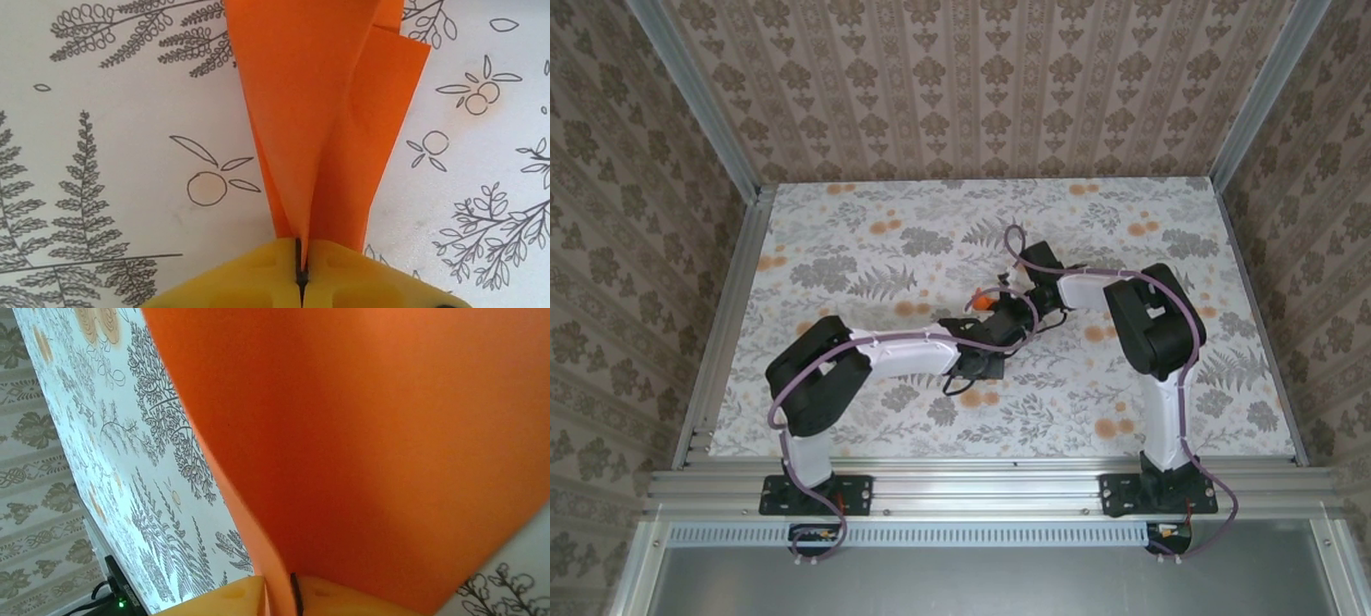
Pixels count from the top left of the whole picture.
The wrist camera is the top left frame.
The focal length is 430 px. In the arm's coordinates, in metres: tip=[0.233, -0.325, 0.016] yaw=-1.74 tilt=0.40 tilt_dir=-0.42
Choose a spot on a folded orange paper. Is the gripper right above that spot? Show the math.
Folded orange paper: pixel (313, 62)
Spot straight below the gripper: (301, 255)
Error right in the image ~ 0.002 m
Error up in the image ~ 0.043 m
Image right, in the arm's axes = (cos(yaw), sin(yaw)) = (cos(-1.74), sin(-1.74)) = (-0.168, -0.986)
Image up, in the arm's axes = (-sin(yaw), cos(yaw)) = (0.986, -0.168)
Move = error right * image right + error up * image up = 0.002 * (-0.168, -0.986) + 0.043 * (0.986, -0.168) = (0.042, -0.009) m
New position = tip + move = (0.233, -0.325) + (0.042, -0.009) = (0.275, -0.334) m
Distance to move = sqrt(0.042**2 + (-0.009)**2) = 0.043 m
Lined up (within 0.02 m)? 0.043 >= 0.02, so no
